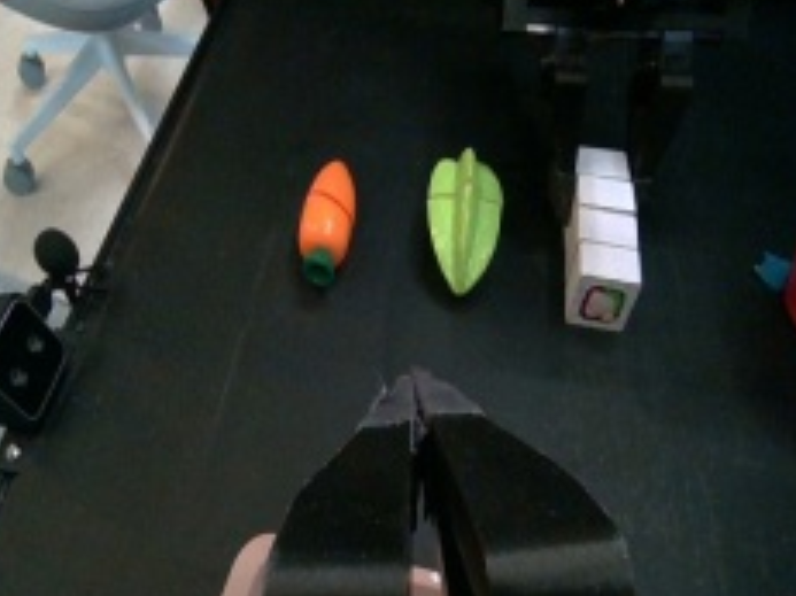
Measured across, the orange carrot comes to 33 millimetres.
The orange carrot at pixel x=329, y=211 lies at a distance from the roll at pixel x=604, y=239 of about 169 millimetres.
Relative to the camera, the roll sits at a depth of 320 millimetres.
